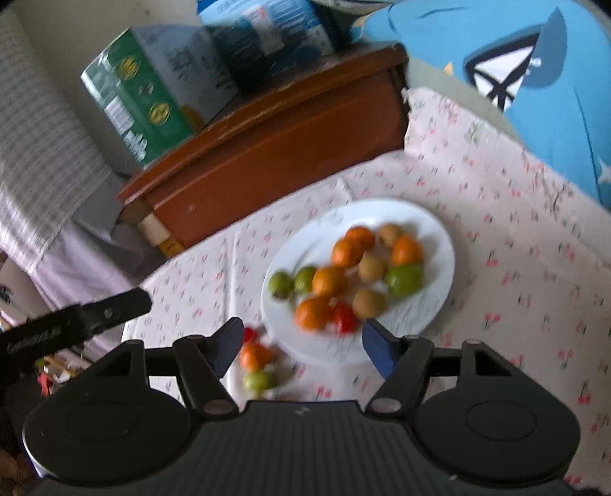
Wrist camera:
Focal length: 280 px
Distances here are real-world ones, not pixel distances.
From the spot at column 414, row 352 to the spot at column 419, row 92 it is 14.1 in.
The scene depth at the spot at column 201, row 379 is 2.6 in.
When the spot at column 221, row 25 and the spot at column 133, row 105 are compared by camera distance, the farther is the spot at column 221, row 25.
The spot at column 221, row 25 and the spot at column 133, row 105 sit about 12.5 in from each other.
Of the spot at column 312, row 380 and the spot at column 414, row 352, the one sitting further away is the spot at column 312, row 380.
The spot at column 419, row 92 lies at roughly 12.1 in from the camera.
The distance between the lens and the spot at column 198, row 203 is 17.2 in.
Taking depth into account, the spot at column 312, row 380 and the spot at column 201, row 379 are 7.3 in apart.
